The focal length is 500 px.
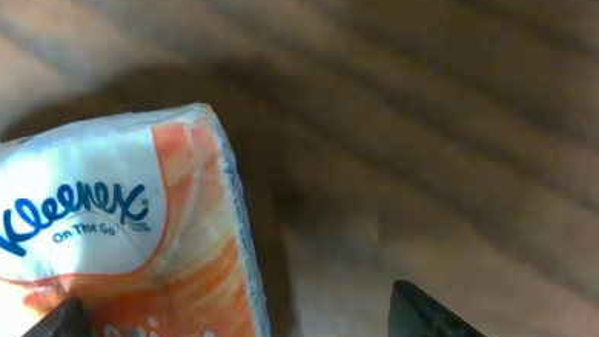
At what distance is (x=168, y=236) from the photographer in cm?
8.7

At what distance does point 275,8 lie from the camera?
0.343ft

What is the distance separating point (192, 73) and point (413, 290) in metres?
0.061

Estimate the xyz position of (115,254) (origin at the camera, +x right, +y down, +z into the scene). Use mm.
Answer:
(-33, 15, 85)

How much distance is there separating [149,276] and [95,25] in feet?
0.174

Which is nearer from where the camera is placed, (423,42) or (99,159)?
(99,159)

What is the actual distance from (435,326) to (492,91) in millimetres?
59

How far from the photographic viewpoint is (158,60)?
0.335 feet

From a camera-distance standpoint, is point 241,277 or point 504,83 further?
point 504,83

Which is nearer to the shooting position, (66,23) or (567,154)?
(66,23)

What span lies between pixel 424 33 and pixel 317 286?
2.39 inches

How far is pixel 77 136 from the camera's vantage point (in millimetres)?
82

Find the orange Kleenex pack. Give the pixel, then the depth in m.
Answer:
(109, 233), 0.084 m

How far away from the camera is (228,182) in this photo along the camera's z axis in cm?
8.9

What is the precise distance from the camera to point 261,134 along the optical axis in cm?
10.8

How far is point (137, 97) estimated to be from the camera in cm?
10.2

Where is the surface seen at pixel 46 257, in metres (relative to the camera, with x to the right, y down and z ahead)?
(-0.045, 0.016, 0.083)

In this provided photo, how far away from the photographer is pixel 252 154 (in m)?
0.109
